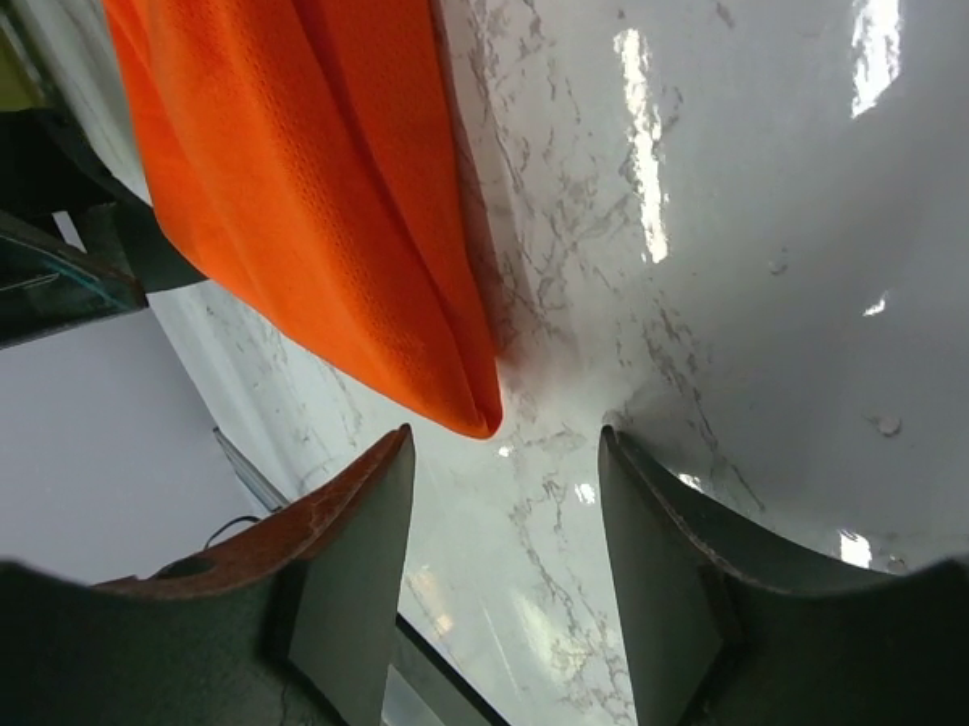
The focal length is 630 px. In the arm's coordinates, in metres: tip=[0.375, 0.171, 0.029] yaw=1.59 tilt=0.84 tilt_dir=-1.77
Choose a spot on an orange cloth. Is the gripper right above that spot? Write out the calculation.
Orange cloth: at (285, 87)
Going straight down, the gripper lands at: (562, 404)
Offset right in the picture ≈ -0.044 m
Offset up in the picture ≈ 0.074 m
Picture right, in the arm's axes = (cos(yaw), sin(yaw)) = (cos(1.59), sin(1.59)) = (-0.019, 1.000)
Picture up, in the arm's axes = (-sin(yaw), cos(yaw)) = (-1.000, -0.019)
Move = offset right × picture right + offset up × picture up = -0.044 × (-0.019, 1.000) + 0.074 × (-1.000, -0.019) = (-0.073, -0.045) m
Goal = tip + move = (0.375, 0.171) + (-0.073, -0.045) = (0.302, 0.126) m
Distance to move = √((-0.073)² + (-0.045)²) = 0.086 m
Lined up (within 0.02 m)? 0.086 ≥ 0.02, so no
